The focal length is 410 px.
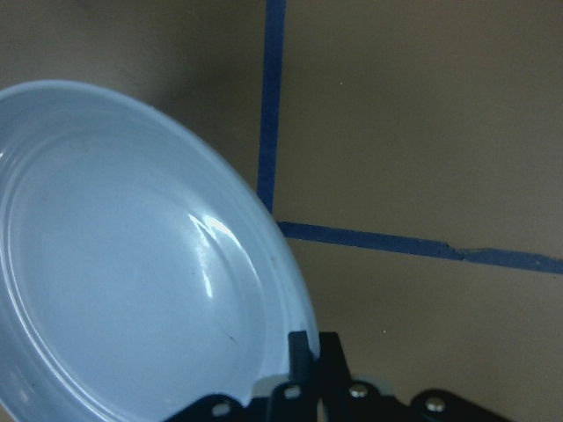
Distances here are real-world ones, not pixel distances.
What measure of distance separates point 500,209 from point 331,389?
15.0cm

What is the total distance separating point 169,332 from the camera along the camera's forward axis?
0.594 ft

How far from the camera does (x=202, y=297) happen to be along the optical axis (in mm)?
174

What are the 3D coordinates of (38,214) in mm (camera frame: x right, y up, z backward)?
(-108, -2, -180)

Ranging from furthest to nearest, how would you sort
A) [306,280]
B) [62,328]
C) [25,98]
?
1. [306,280]
2. [62,328]
3. [25,98]

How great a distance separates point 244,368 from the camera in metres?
0.176

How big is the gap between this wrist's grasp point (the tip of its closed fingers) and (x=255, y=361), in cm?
2.8

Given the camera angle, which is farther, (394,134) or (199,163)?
(394,134)

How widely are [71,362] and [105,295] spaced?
44 mm

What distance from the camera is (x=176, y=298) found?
0.176 meters

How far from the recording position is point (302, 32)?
0.680 ft

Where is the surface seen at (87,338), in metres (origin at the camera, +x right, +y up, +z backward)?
(-0.092, -0.060, -0.192)

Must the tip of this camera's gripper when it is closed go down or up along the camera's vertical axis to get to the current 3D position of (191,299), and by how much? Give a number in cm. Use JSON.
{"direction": "up", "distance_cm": 2.0}

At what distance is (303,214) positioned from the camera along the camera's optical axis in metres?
0.235

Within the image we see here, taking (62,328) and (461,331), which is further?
(461,331)

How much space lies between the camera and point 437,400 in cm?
10.5

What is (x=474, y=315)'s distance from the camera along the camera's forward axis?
23.5 centimetres

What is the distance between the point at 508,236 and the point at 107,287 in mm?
203

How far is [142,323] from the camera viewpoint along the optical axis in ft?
0.600

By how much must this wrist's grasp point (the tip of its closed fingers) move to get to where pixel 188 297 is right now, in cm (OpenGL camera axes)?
(-5.2, 2.1, -1.5)

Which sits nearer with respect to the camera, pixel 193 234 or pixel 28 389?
pixel 193 234

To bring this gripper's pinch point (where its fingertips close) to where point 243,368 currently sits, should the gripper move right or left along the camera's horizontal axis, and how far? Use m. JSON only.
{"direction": "left", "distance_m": 0.029}

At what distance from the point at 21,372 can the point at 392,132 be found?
0.722ft

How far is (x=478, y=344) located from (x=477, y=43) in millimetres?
166

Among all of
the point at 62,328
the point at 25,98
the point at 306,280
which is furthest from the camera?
the point at 306,280

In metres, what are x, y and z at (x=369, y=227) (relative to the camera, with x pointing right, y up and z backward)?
(0.049, -0.009, -0.231)

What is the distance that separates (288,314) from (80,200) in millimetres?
99
